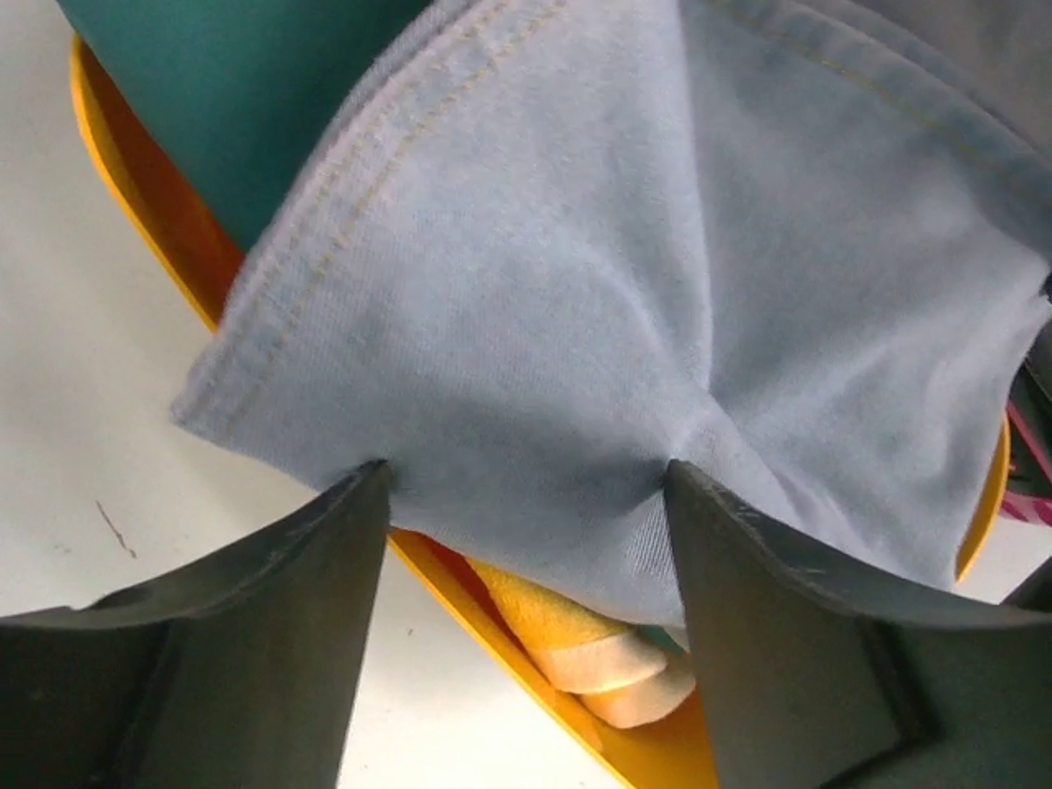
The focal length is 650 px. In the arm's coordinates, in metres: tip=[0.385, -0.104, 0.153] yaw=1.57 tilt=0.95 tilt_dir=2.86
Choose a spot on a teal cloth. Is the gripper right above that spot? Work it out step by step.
Teal cloth: at (235, 83)
Where the gripper would land: (509, 476)
Gap right in the image ≈ -0.060 m
Gap up in the image ≈ 0.086 m
Image right, in the arm's axes = (cos(yaw), sin(yaw)) = (cos(1.57), sin(1.57)) = (0.001, 1.000)
Image up, in the arm's axes = (-sin(yaw), cos(yaw)) = (-1.000, 0.001)
Move = gap right × image right + gap up × image up = -0.060 × (0.001, 1.000) + 0.086 × (-1.000, 0.001) = (-0.086, -0.060) m
Goal = tip + move = (0.385, -0.104) + (-0.086, -0.060) = (0.299, -0.164) m
Length of the move = √((-0.086)² + (-0.060)²) = 0.105 m
Lined up (within 0.02 m)? 0.105 ≥ 0.02, so no
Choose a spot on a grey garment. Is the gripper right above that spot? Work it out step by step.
Grey garment: at (594, 242)
Where the gripper would land: (509, 476)
Gap right in the image ≈ 0.024 m
Gap up in the image ≈ 0.058 m
Image right, in the arm's axes = (cos(yaw), sin(yaw)) = (cos(1.57), sin(1.57)) = (0.001, 1.000)
Image up, in the arm's axes = (-sin(yaw), cos(yaw)) = (-1.000, 0.001)
Move = gap right × image right + gap up × image up = 0.024 × (0.001, 1.000) + 0.058 × (-1.000, 0.001) = (-0.058, 0.024) m
Goal = tip + move = (0.385, -0.104) + (-0.058, 0.024) = (0.327, -0.080) m
Length of the move = √((-0.058)² + 0.024²) = 0.063 m
Lined up (within 0.02 m)? 0.063 ≥ 0.02, so no
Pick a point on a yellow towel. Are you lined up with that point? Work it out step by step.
Yellow towel: at (589, 656)
Where the gripper would land: (509, 476)
Gap right in the image ≈ 0.045 m
Gap up in the image ≈ -0.065 m
Image right, in the arm's axes = (cos(yaw), sin(yaw)) = (cos(1.57), sin(1.57)) = (0.001, 1.000)
Image up, in the arm's axes = (-sin(yaw), cos(yaw)) = (-1.000, 0.001)
Move = gap right × image right + gap up × image up = 0.045 × (0.001, 1.000) + (-0.065) × (-1.000, 0.001) = (0.065, 0.045) m
Goal = tip + move = (0.385, -0.104) + (0.065, 0.045) = (0.450, -0.059) m
Length of the move = √(0.065² + 0.045²) = 0.079 m
Lined up (within 0.02 m)? 0.079 ≥ 0.02, so no
